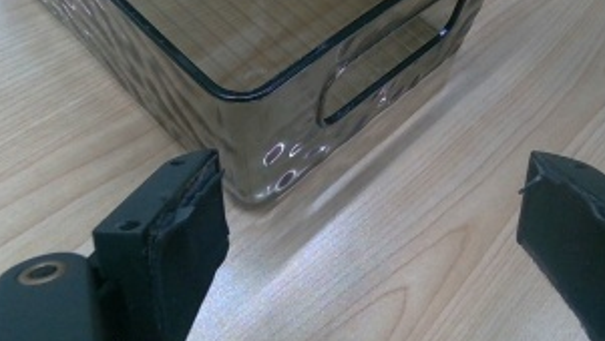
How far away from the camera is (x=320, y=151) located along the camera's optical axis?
0.597 feet

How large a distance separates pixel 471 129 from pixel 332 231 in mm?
89

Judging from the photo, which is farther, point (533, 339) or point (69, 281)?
point (533, 339)

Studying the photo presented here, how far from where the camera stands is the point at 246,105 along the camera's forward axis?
4.59 inches

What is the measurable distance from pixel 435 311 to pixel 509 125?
0.105 metres

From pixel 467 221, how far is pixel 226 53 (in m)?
0.141

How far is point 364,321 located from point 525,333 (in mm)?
65

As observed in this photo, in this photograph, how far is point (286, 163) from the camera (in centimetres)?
16.4

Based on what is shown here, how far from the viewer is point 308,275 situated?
6.76 inches

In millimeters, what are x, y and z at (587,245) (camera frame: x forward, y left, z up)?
(77, -54, -14)

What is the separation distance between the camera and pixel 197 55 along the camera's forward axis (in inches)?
8.70

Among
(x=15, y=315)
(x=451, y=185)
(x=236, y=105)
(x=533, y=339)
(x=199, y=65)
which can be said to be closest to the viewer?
(x=15, y=315)

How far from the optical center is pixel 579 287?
80 millimetres

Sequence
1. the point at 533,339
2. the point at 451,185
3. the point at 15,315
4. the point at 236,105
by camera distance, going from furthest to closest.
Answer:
1. the point at 451,185
2. the point at 533,339
3. the point at 236,105
4. the point at 15,315

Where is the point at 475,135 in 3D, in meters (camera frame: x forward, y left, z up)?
(0.208, -0.085, 0.017)

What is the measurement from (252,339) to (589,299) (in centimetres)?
11.6

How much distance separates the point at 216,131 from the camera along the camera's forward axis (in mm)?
137

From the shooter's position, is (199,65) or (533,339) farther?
(199,65)

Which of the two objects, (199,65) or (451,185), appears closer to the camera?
(451,185)

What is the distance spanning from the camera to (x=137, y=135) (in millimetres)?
197

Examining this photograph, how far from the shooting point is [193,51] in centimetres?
22.2

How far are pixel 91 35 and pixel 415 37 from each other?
0.511 feet

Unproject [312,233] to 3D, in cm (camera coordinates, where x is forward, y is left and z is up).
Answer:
(18.0, -0.5, -2.6)
